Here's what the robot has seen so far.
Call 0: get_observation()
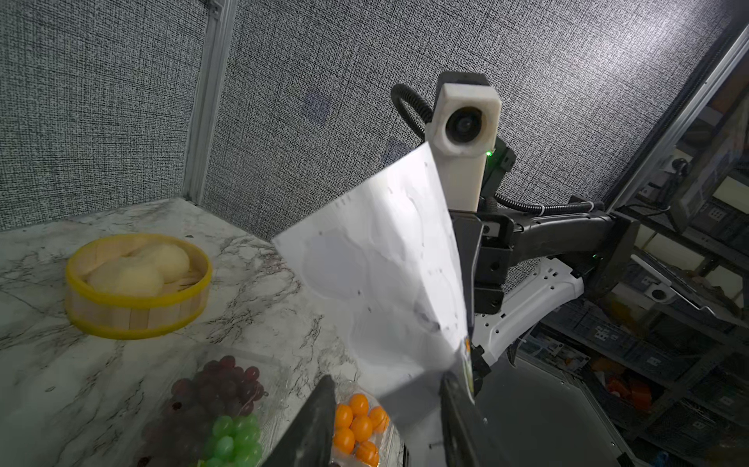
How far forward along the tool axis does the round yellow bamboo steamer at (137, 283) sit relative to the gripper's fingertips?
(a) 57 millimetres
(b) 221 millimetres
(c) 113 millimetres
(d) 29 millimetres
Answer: b
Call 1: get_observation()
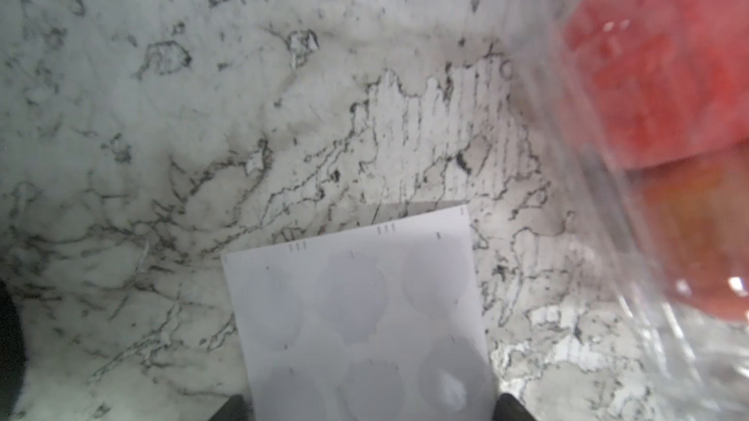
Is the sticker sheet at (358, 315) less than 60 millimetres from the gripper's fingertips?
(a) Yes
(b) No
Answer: a
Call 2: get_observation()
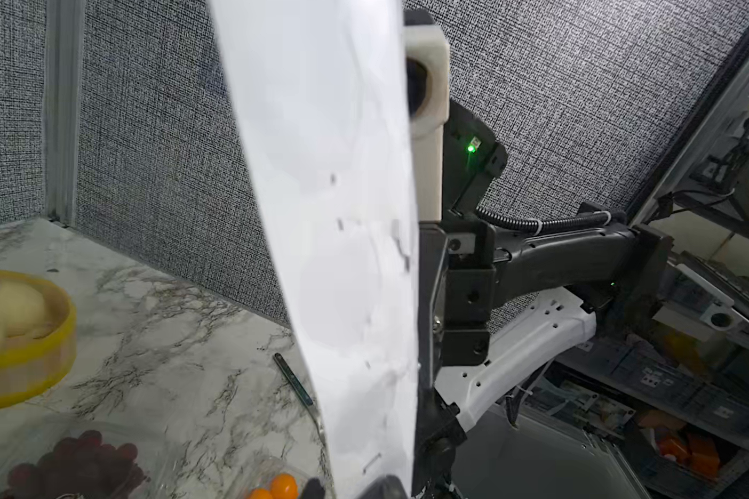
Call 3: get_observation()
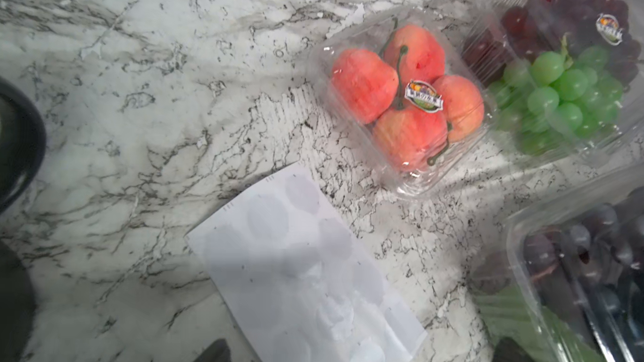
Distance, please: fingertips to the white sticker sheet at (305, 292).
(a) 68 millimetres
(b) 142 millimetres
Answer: a
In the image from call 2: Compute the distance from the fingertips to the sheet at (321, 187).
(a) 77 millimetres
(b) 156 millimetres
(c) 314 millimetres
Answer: a
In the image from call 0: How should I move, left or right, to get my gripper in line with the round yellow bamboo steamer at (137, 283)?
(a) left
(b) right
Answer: a
